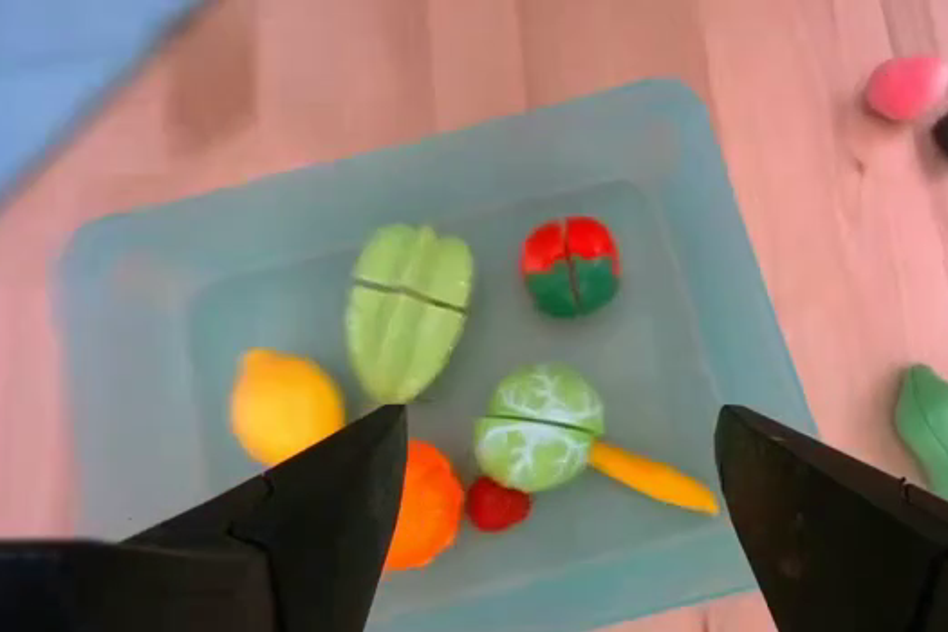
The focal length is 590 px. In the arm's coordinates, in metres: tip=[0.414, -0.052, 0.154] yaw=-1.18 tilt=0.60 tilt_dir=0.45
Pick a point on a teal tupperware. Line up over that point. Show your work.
Teal tupperware: at (204, 277)
Where the gripper would land: (553, 456)
Gap right in the picture ≈ -0.166 m
Gap up in the picture ≈ 0.086 m
Picture right, in the arm's axes = (cos(yaw), sin(yaw)) = (cos(-1.18), sin(-1.18)) = (0.381, -0.925)
Picture up, in the arm's axes = (-sin(yaw), cos(yaw)) = (0.925, 0.381)
Move = gap right · picture right + gap up · picture up = -0.166 · (0.381, -0.925) + 0.086 · (0.925, 0.381) = (0.016, 0.186) m
Target = tip + move = (0.414, -0.052) + (0.016, 0.186) = (0.430, 0.134) m
Distance to move = √(0.016² + 0.186²) = 0.187 m
Lined up already (within 0.02 m)? 0.187 ≥ 0.02, so no
